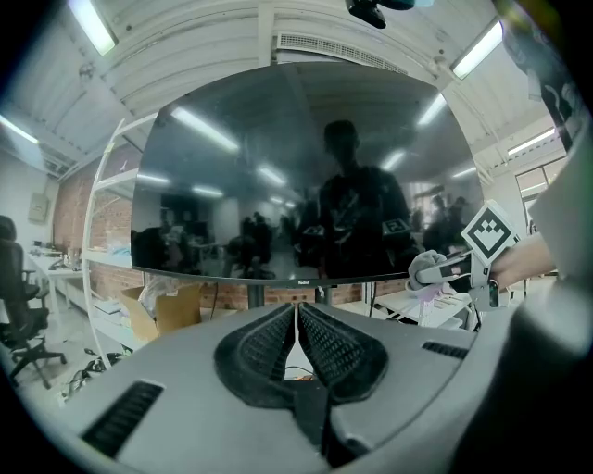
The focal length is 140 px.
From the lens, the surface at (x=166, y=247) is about 348 millimetres away.
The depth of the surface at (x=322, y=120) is 305 millimetres.
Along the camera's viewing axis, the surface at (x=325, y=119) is 304 millimetres out.
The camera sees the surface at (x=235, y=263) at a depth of 322 millimetres.
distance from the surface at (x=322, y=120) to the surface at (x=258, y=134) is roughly 176 millimetres
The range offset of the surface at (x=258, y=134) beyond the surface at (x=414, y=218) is 45 millimetres.
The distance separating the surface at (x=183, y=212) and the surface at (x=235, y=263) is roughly 228 millimetres.
